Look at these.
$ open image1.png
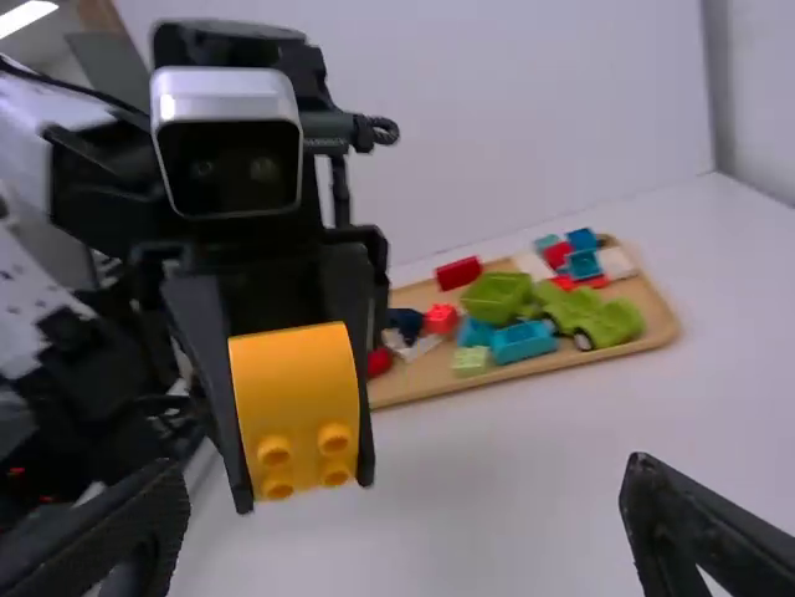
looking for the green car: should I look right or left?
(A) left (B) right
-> B
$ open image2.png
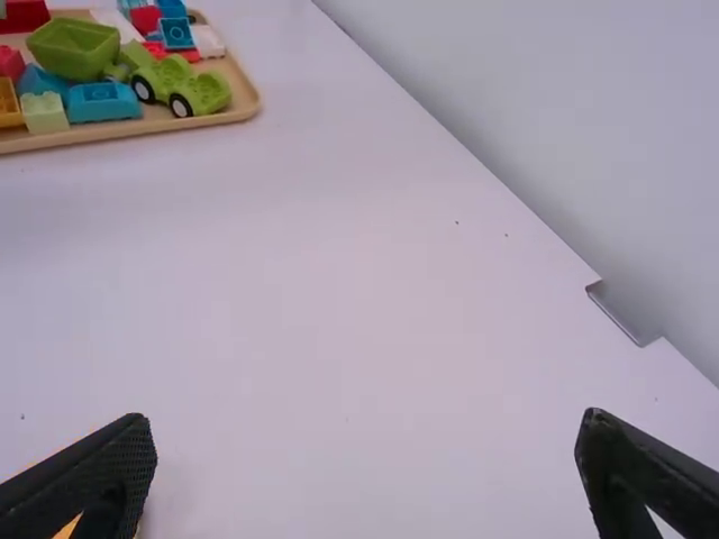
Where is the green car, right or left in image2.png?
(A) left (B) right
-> A
